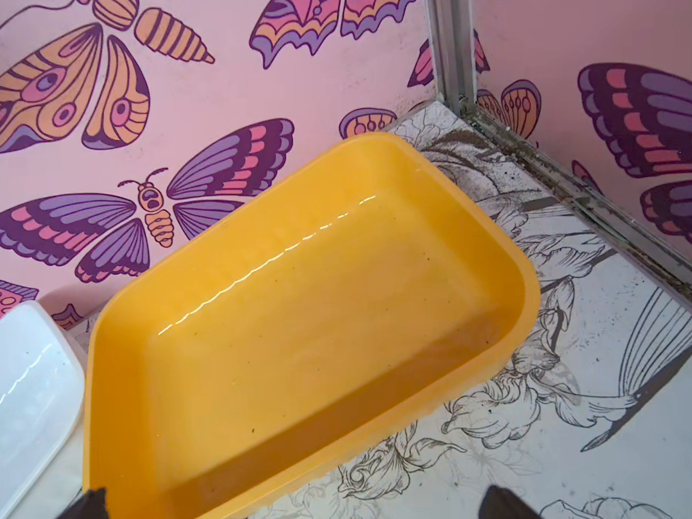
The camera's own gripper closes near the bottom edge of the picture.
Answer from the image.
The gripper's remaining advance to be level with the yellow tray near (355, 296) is 263 mm.
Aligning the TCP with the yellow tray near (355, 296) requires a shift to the right.
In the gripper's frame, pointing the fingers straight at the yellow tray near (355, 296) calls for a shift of 55 mm right and 76 mm down.
